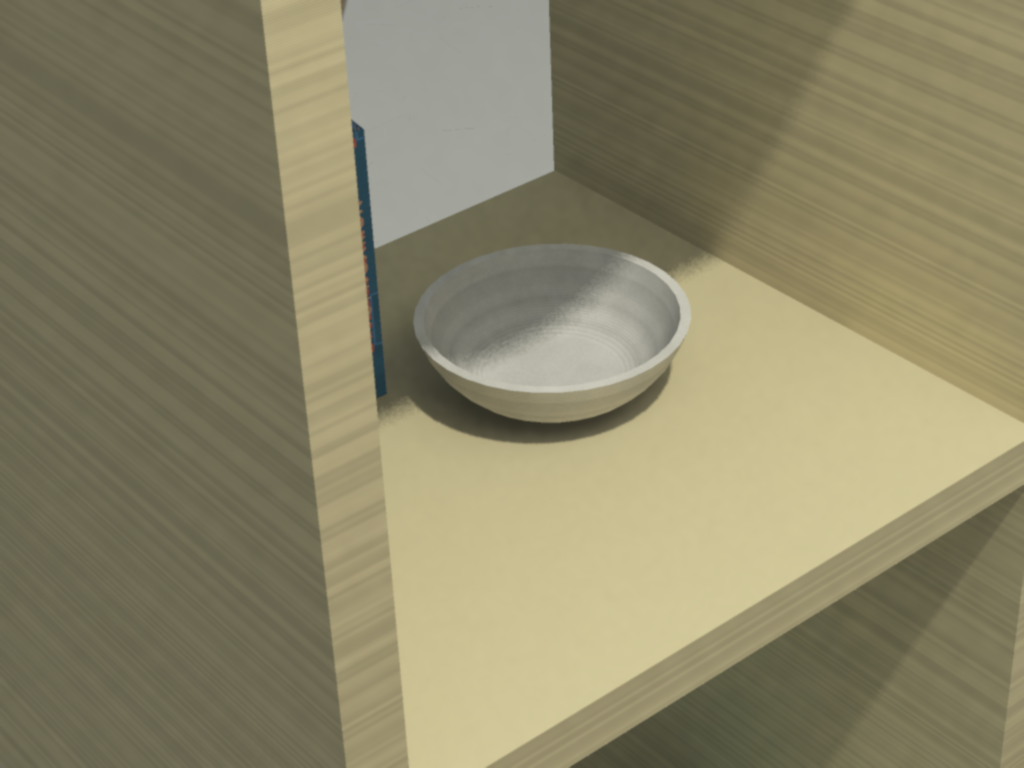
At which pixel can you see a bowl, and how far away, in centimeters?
[552, 329], 65.6 centimeters

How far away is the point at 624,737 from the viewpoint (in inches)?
34.03

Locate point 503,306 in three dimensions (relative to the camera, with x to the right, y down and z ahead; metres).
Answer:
(-0.003, -0.023, 0.656)

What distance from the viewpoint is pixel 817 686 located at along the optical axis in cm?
74.5

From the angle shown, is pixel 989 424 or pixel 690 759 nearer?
pixel 989 424

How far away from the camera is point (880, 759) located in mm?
733

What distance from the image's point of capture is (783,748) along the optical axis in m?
0.777

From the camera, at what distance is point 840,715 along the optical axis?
2.433 feet

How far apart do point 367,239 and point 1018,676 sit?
0.795 ft

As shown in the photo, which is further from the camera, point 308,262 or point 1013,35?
point 1013,35

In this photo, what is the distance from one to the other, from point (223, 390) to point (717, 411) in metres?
0.213

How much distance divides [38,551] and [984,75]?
0.283 metres

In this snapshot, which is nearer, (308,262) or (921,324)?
(308,262)

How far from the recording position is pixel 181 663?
1.744 feet

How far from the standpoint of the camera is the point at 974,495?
0.603 meters

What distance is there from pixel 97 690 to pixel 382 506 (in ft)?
0.583

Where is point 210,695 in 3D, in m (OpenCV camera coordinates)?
(-0.073, 0.075, 0.524)

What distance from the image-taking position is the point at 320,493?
17.10 inches
